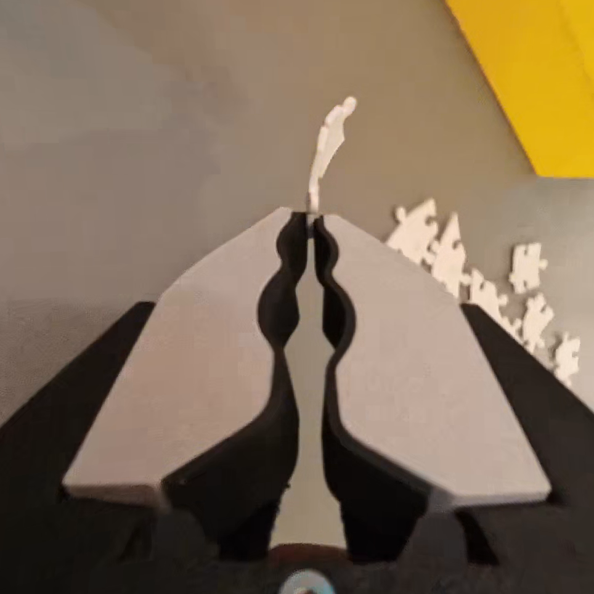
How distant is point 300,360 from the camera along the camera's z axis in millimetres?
202

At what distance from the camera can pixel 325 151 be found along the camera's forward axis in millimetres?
136

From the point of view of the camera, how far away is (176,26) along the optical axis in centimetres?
15.6

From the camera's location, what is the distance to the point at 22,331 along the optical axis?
14.2cm

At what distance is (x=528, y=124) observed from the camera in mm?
259

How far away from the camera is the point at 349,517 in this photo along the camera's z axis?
22.3 cm

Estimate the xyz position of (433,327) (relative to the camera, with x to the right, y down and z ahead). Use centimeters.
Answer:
(2.5, 0.5, 8.9)

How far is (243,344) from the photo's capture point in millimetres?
86

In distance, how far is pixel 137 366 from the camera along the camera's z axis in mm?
82

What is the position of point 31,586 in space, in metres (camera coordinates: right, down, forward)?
(-0.028, 0.031, 0.057)

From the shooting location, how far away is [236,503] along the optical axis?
0.237 feet

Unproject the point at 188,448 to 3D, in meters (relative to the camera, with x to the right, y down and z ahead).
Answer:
(-0.015, 0.020, 0.070)
